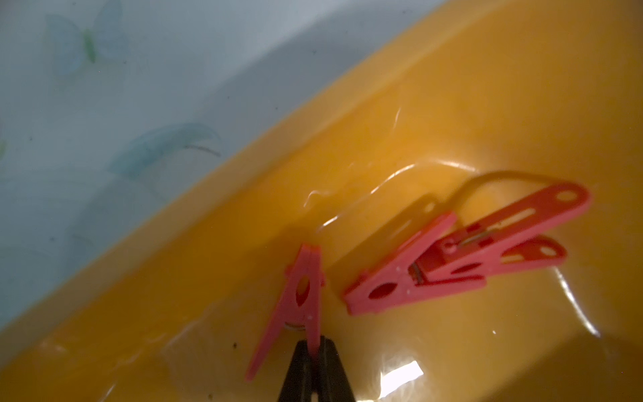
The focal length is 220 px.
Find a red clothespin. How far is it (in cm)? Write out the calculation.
Location: (295, 312)
Edge pixels: (273, 310), (320, 328)
Size in the image = √((320 - 273)² + (328 - 310)²) = 50 px
True size ≈ 2.1 cm
Depth = focal length × true size / size in the image = 220 × 2.1 / 50 = 9.2 cm
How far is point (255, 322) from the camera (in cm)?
10.1
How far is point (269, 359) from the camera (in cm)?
9.9
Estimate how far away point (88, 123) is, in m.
0.108
